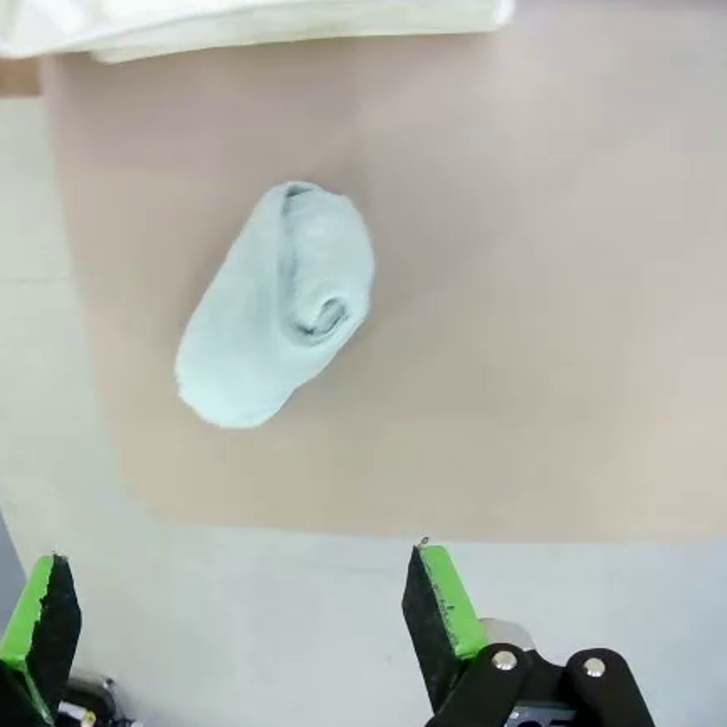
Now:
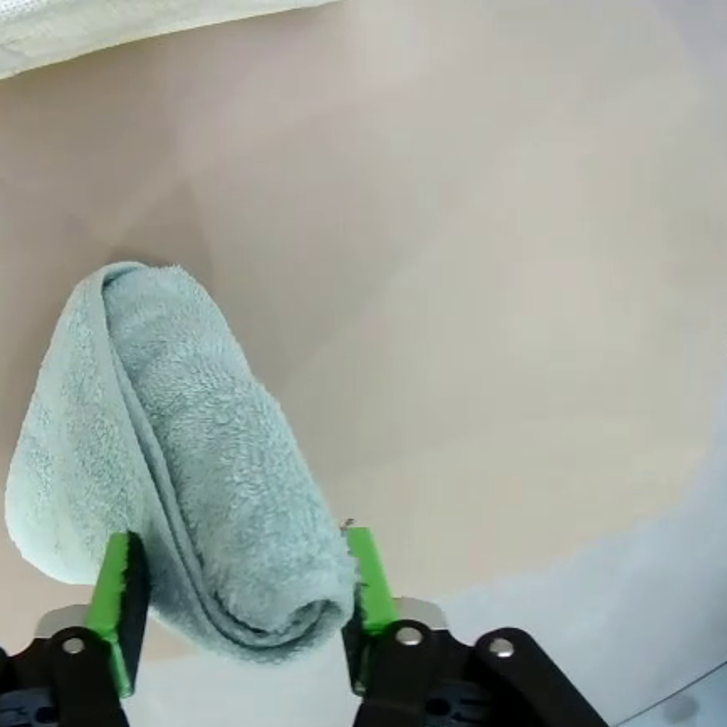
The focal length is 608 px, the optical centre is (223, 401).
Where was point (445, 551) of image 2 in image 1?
[513, 499]
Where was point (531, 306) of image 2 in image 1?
[611, 293]
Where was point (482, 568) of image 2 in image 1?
[543, 530]
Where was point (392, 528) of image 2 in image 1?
[471, 459]
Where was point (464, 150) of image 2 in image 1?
[566, 155]
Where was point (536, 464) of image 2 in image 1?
[603, 440]
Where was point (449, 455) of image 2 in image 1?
[528, 406]
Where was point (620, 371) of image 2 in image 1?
[688, 377]
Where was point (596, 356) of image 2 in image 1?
[666, 355]
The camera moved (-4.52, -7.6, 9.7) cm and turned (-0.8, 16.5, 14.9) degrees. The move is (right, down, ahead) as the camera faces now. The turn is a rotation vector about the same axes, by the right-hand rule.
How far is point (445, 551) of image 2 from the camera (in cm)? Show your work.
Match in image 1: (513, 499)
Lens distortion: too large to triangulate
Estimated depth ≈ 39.0 cm
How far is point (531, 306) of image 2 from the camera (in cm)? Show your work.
Match in image 1: (611, 293)
Lens distortion: too large to triangulate
Estimated depth ≈ 30.5 cm
